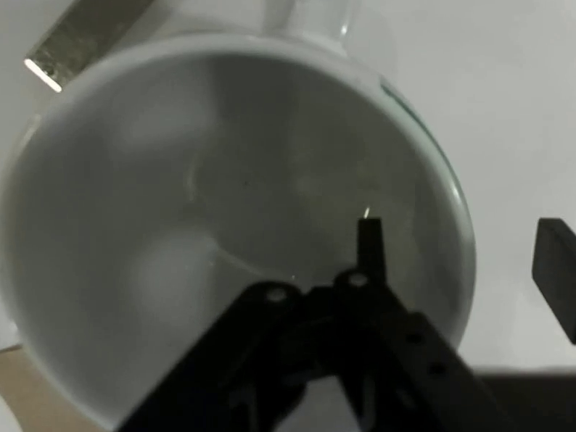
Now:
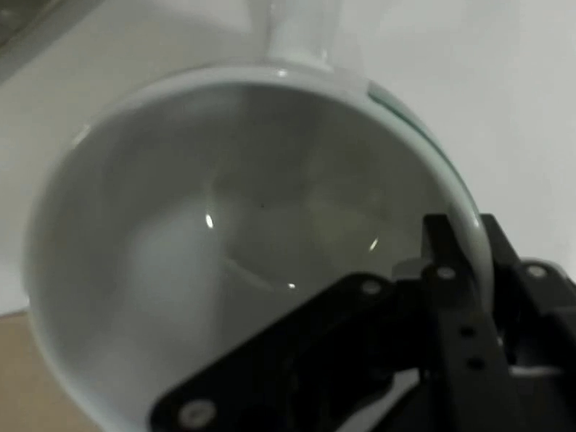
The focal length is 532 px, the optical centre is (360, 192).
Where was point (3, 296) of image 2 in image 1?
hidden
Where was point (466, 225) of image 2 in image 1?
moved
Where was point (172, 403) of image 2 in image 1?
on the gripper
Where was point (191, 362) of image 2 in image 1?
hidden
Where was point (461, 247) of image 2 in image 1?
on the gripper
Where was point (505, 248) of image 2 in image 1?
on the gripper
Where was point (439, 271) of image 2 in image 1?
on the gripper
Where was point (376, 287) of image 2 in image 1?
on the gripper
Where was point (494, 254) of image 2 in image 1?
on the gripper
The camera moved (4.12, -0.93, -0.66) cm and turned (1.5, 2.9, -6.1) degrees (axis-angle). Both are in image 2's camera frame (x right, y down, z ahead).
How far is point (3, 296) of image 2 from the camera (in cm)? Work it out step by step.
In image 1: hidden, so can't triangulate
Depth by eye ~ 23.1 cm
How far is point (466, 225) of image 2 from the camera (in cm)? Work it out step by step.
In image 1: it moved, so can't triangulate
Depth by eye ~ 13.6 cm
